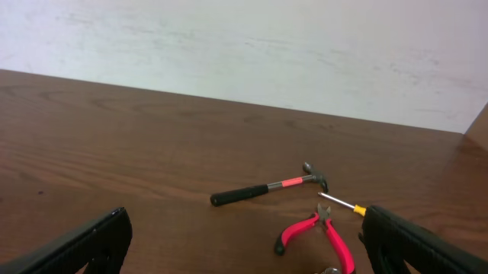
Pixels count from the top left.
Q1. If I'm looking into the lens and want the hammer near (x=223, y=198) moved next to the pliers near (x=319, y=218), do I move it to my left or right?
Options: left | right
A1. left

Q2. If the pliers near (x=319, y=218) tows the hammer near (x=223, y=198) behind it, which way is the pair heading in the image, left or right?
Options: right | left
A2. right

